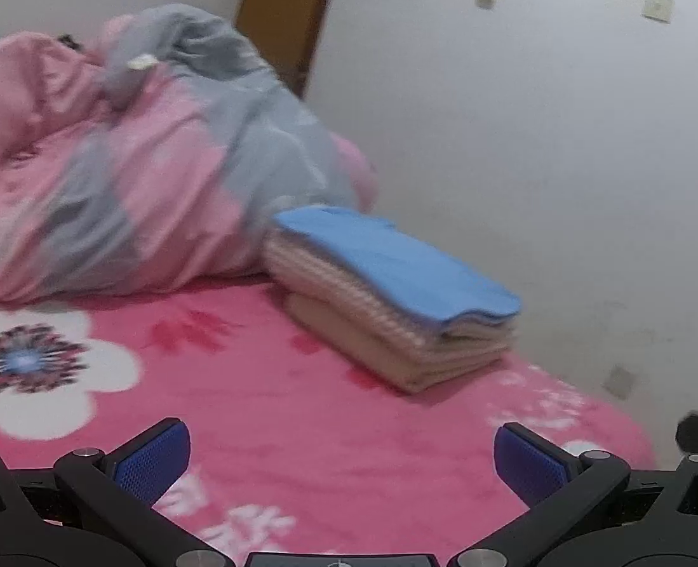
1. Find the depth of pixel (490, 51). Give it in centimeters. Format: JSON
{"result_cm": 139.1}
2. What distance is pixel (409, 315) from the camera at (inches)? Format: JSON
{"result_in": 19.4}
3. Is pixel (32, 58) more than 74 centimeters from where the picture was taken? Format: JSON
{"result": false}
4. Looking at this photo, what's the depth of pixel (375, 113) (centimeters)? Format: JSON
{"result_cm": 175.4}
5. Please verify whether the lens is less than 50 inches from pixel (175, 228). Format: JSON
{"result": true}
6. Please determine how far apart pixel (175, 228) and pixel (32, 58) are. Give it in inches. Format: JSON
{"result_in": 13.1}
